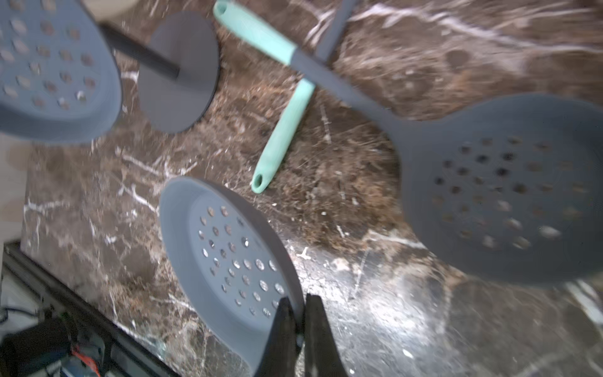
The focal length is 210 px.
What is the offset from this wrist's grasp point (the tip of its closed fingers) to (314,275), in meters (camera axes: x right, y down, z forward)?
(0.012, 0.025, 0.098)

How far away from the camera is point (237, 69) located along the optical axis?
0.749 feet

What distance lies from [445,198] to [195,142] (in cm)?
25.5

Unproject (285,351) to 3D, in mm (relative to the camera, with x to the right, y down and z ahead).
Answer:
(-5, 46, 64)

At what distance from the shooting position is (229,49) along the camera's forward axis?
233mm

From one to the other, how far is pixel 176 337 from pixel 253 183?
213 millimetres

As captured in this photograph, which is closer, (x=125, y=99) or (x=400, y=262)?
(x=400, y=262)

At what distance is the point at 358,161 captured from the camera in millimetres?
179

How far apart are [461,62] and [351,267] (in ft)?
0.55

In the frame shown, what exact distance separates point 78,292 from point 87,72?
39.3 cm

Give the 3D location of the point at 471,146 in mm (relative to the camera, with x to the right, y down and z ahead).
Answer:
(116, -26, 142)

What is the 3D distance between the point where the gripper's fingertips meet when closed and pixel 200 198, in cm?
7.1

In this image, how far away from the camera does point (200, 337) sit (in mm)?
245

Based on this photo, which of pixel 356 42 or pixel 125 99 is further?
pixel 125 99

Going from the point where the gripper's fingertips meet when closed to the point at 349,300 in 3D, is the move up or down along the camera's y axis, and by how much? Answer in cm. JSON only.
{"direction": "down", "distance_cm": 4.0}

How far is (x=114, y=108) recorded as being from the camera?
0.446ft

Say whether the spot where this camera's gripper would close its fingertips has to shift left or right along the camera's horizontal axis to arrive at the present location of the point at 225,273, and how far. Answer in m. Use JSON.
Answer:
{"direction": "left", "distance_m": 0.045}

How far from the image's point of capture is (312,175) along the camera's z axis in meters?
0.20

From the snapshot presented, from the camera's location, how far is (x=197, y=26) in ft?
0.81

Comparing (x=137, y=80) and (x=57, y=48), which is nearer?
(x=57, y=48)

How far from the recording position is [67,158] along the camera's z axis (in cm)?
36.5

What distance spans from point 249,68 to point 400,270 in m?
0.23

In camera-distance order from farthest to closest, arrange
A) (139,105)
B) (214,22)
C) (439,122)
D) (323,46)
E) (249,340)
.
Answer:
(139,105) > (214,22) > (323,46) > (439,122) > (249,340)

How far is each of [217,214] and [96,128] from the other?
0.11 metres

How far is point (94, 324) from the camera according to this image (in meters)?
0.32

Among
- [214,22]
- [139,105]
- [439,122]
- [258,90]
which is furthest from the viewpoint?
[139,105]

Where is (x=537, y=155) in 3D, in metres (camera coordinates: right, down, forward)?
(0.137, -0.017, 0.121)
